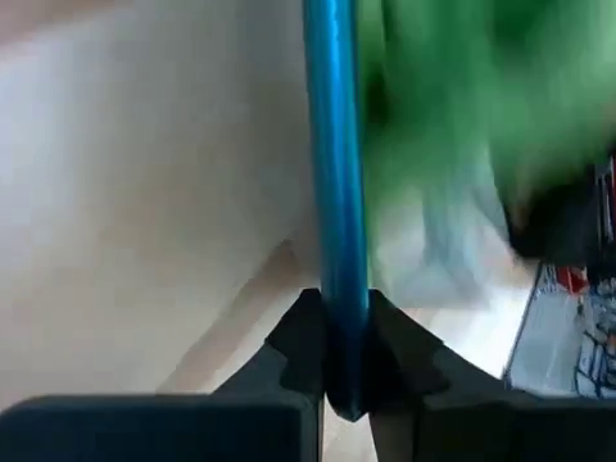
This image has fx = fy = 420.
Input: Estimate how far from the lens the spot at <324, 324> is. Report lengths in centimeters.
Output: 8.5cm
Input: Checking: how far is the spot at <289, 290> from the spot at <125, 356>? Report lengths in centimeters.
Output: 7.7cm
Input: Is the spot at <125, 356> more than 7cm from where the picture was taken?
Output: yes
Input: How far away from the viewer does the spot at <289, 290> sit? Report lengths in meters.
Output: 0.186m
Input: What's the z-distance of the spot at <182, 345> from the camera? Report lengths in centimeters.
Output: 14.3cm
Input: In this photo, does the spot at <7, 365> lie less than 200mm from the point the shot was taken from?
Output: yes
